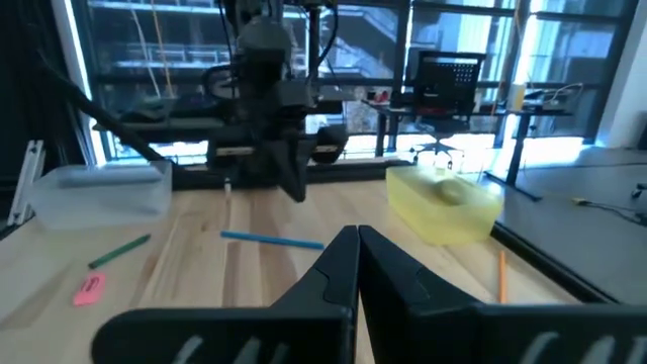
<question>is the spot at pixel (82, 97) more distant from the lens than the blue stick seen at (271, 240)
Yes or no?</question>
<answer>Yes</answer>
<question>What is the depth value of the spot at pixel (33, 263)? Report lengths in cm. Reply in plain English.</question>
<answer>The camera is separated from the spot at pixel (33, 263) by 42.0 centimetres.</answer>
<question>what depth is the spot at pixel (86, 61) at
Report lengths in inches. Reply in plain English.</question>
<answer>The spot at pixel (86, 61) sits 122.3 inches from the camera.</answer>
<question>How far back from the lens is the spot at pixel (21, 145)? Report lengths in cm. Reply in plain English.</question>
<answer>The distance from the camera to the spot at pixel (21, 145) is 58.0 centimetres.</answer>
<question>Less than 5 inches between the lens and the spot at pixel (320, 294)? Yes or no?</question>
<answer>Yes</answer>
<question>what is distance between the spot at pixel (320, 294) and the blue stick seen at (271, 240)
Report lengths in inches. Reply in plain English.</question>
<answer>The spot at pixel (320, 294) and the blue stick seen at (271, 240) sit about 17.5 inches from each other.</answer>
